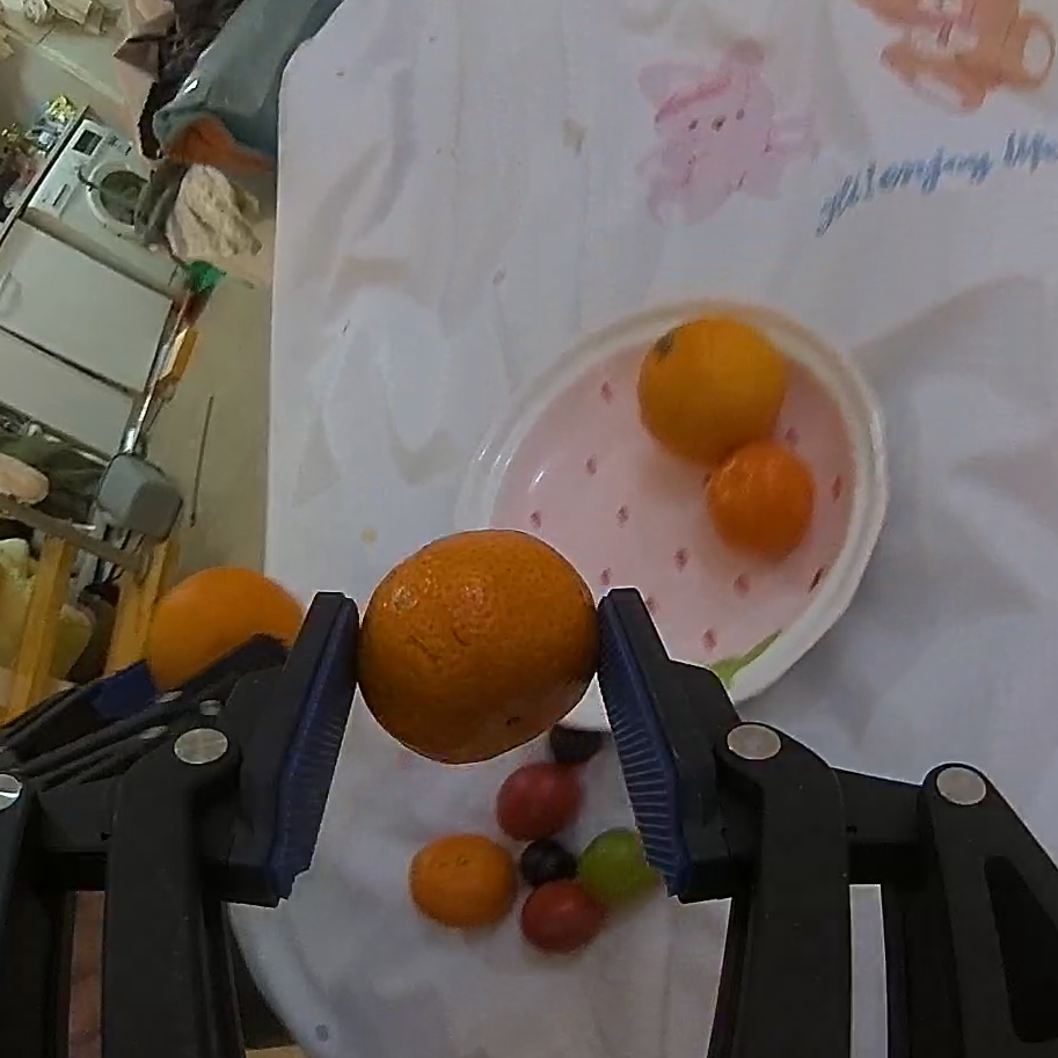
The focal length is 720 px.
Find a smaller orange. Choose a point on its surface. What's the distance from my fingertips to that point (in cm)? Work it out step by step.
Where the fingertips would meet: at (483, 626), depth ~ 12.9 cm
Smaller orange: at (476, 662), depth ~ 10.7 cm
Ahead = object depth - fingertip depth = 10.7 - 12.9 = -2.2 cm
Right of the fingertips ~ -0.1 cm
Down from the fingertips ~ 0.0 cm
Straight-line distance = sqrt(ahead**2 + right**2 + down**2) = sqrt((-2.2)**2 + (-0.1)**2 + 0.0**2) = 2.2 cm
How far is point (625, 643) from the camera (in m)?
0.102
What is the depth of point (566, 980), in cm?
21.5
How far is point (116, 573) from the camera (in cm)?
206.0
